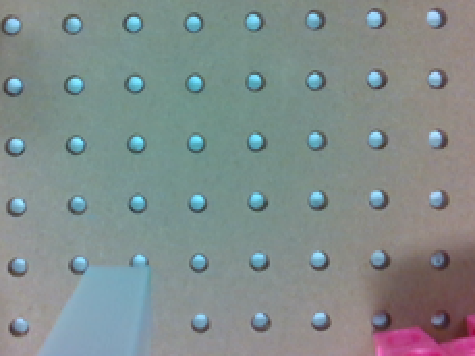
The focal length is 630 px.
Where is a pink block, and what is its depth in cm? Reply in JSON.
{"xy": [409, 348], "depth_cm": 24.9}
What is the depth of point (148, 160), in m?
0.27
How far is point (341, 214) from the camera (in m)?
0.27
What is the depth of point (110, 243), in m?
0.27
